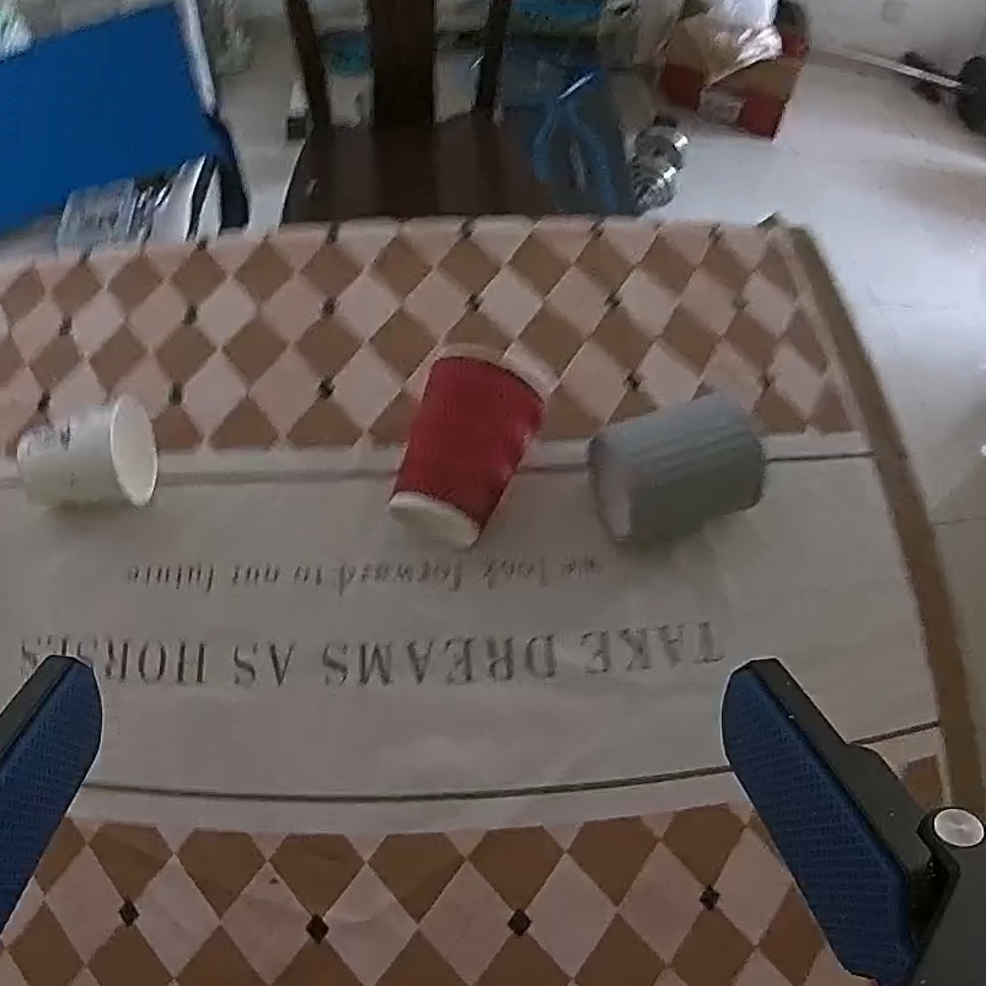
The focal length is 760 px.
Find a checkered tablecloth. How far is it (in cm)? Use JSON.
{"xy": [368, 942], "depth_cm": 38.0}
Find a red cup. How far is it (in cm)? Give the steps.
Position in the image: (466, 450)
Endpoints: (424, 531), (499, 366)
Apparent size = √((499 − 424)² + (531 − 366)²) = 181 px
True size ≈ 11.7 cm
Distance = focal length × true size ÷ apparent size = 760 × 11.7 ÷ 181 = 49.1 cm
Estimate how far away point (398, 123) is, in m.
1.27
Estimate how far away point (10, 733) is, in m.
0.09
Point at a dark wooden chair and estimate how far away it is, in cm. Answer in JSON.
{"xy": [405, 20], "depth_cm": 111.2}
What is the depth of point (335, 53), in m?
1.96
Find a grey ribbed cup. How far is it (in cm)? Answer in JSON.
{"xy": [675, 469], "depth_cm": 45.4}
